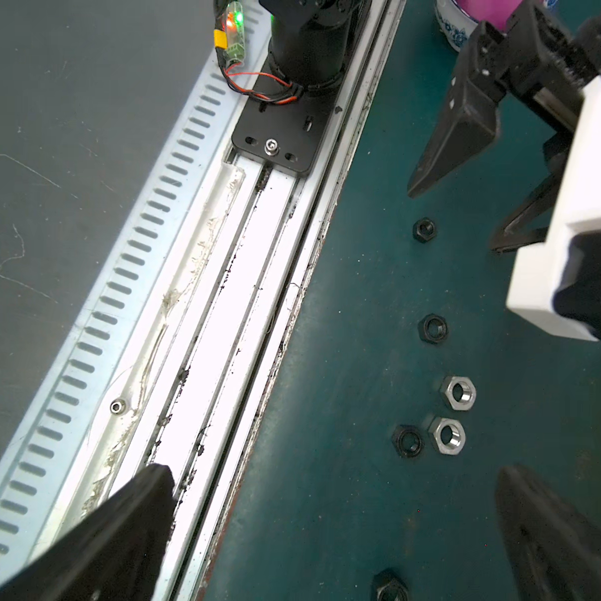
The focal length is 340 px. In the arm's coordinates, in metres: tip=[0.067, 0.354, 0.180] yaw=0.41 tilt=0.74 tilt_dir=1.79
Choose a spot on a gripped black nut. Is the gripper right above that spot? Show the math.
Gripped black nut: pixel (407, 439)
Where the gripper would land: (291, 426)
Gap right in the picture ≈ 0.091 m
Gap up in the picture ≈ -0.010 m
Picture right, in the arm's axes = (cos(yaw), sin(yaw)) = (cos(0.41), sin(0.41)) = (0.917, 0.399)
Picture up, in the arm's axes = (-sin(yaw), cos(yaw)) = (-0.399, 0.917)
Move = gap right · picture right + gap up · picture up = 0.091 · (0.917, 0.399) + (-0.010) · (-0.399, 0.917) = (0.087, 0.027) m
New position = tip + move = (0.067, 0.354) + (0.087, 0.027) = (0.154, 0.381) m
Length of the move = √(0.087² + 0.027²) = 0.091 m
Lined up (within 0.02 m)? 0.091 ≥ 0.02, so no
